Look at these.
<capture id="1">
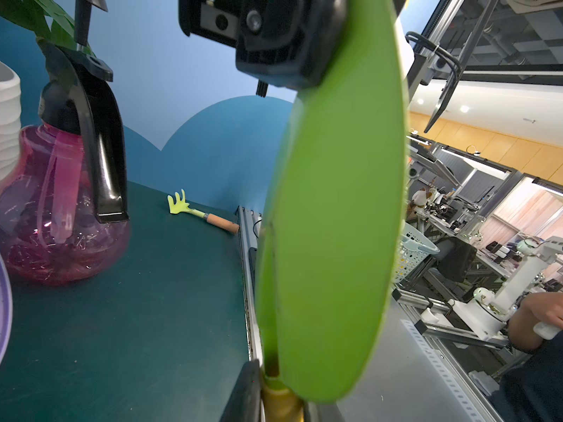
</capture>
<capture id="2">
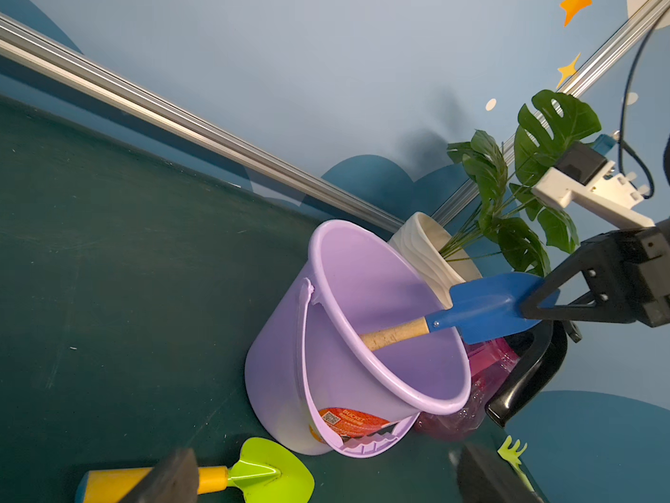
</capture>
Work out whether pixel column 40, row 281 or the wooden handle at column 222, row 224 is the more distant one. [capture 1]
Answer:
My answer is the wooden handle at column 222, row 224.
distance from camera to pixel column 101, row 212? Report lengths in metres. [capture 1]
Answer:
Looks like 0.222 m.
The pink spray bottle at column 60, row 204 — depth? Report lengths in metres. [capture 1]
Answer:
That's 0.262 m.
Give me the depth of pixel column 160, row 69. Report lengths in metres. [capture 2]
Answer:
The depth is 0.450 m.
